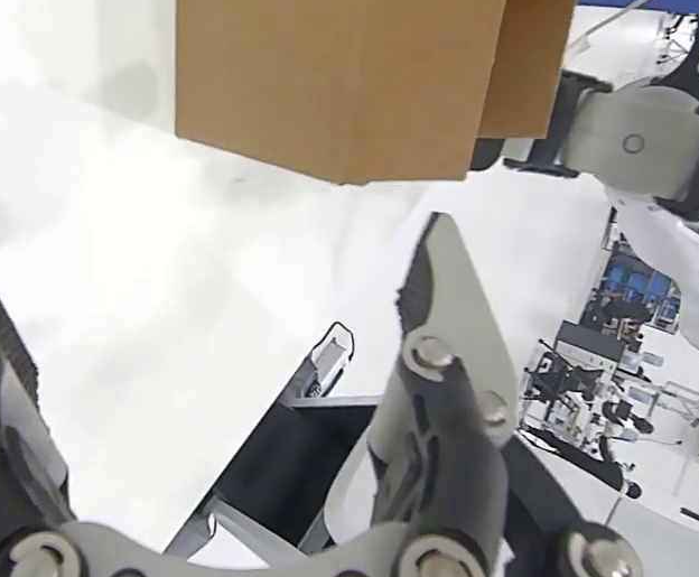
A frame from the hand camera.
The scene depth at the surface at x=84, y=360 is 0.20 metres.
The range from the camera to the surface at x=142, y=250 is 0.21 metres.
From the surface at x=84, y=360 to the surface at x=142, y=250 it is 0.05 metres.
The camera is separated from the surface at x=686, y=377 by 6.46 metres.
The distance between the lens and the surface at x=655, y=421 is 6.54 metres.
The surface at x=343, y=247 is at a depth of 0.36 metres.
The straight-line distance between the surface at x=686, y=377 and the surface at x=655, y=421 is 0.58 metres.
The surface at x=458, y=123 lies at a distance from the surface at x=208, y=458 of about 0.24 metres.
